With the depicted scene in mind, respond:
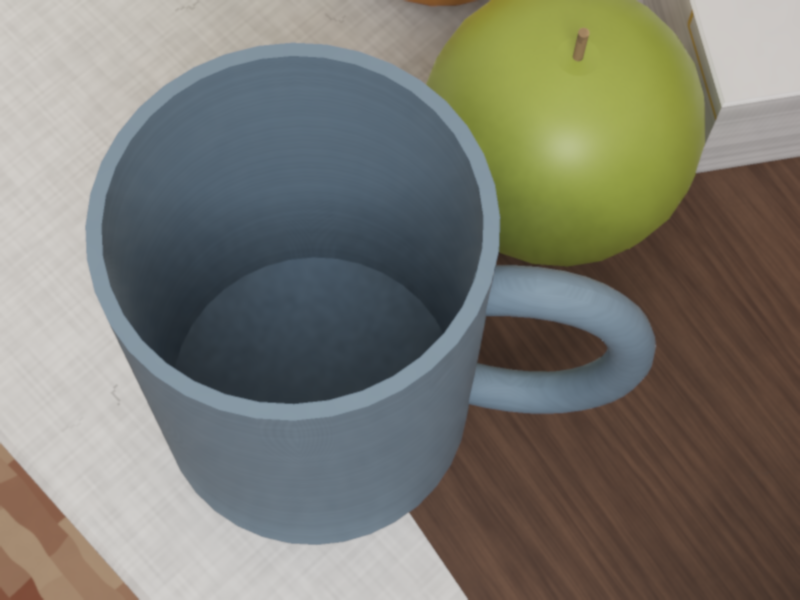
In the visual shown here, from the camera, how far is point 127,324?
0.869 ft

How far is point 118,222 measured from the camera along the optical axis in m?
0.287

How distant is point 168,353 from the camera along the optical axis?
356mm

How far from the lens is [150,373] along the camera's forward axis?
0.865 feet

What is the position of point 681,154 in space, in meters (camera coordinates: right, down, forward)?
(0.065, -0.034, 0.341)

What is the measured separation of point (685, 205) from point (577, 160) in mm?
70

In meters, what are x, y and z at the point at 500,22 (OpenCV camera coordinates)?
(0.023, -0.065, 0.341)

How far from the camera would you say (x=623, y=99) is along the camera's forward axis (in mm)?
330

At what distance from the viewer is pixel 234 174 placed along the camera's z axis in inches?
12.79

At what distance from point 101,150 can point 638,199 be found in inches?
5.79

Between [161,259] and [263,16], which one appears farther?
[263,16]

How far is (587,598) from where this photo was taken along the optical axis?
35.1cm

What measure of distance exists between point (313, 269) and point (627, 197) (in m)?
0.086

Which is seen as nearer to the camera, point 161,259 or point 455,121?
point 455,121

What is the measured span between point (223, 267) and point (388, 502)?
7.4cm

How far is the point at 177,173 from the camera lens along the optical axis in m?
0.307

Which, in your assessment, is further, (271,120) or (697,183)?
(697,183)
